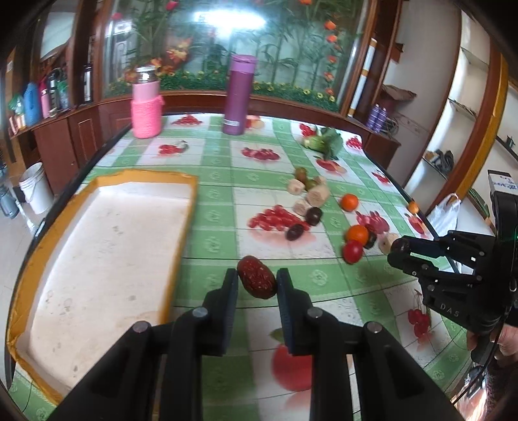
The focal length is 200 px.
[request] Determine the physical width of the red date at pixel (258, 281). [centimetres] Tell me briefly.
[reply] Around 1.9 centimeters, I'd say.
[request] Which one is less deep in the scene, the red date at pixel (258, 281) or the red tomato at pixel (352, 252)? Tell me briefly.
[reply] Pretty sure it's the red date.
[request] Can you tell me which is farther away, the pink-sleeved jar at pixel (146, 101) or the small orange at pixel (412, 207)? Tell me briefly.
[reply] The small orange, it's more distant.
